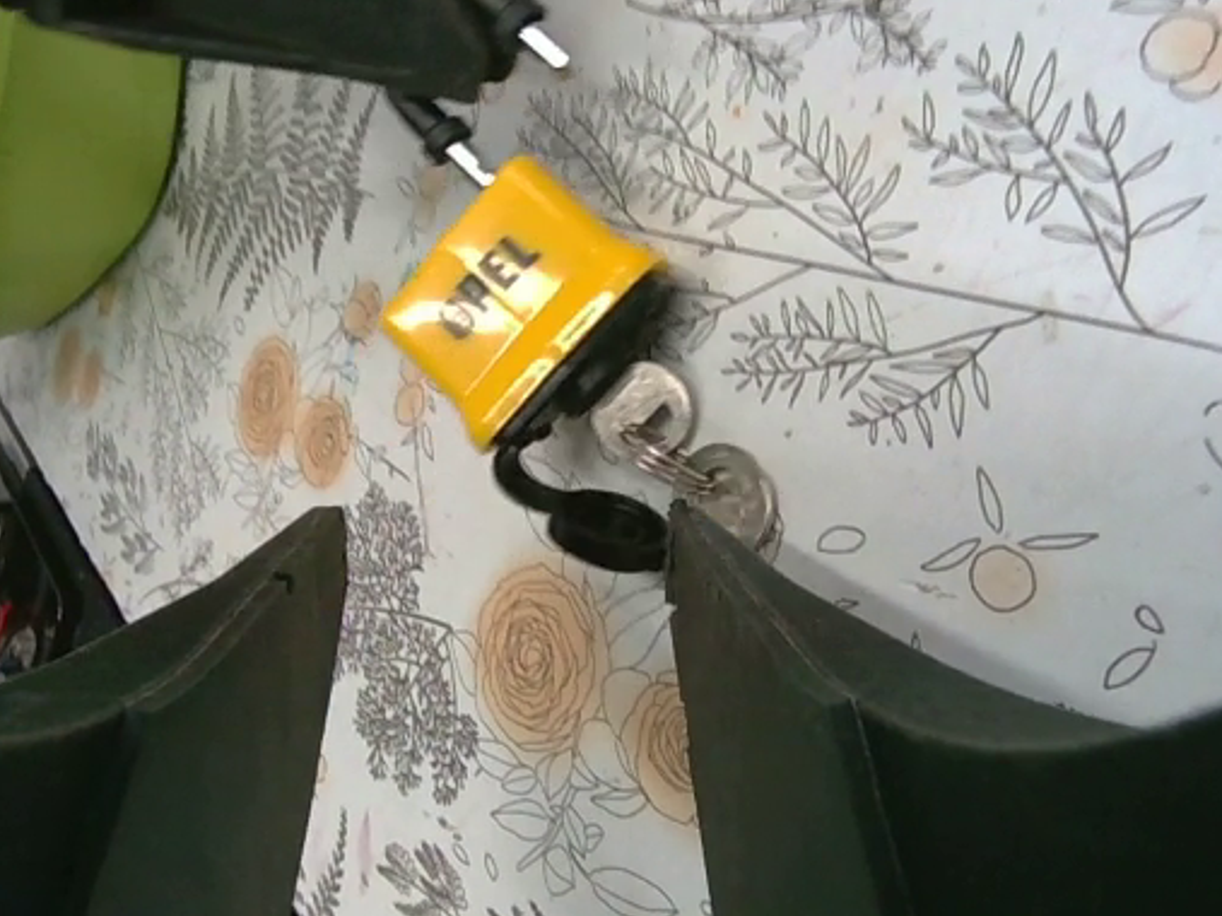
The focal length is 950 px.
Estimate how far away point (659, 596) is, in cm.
18.0
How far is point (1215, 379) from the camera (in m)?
0.119
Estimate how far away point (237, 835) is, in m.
0.091
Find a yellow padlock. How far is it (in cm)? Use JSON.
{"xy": [526, 312], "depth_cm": 17.1}
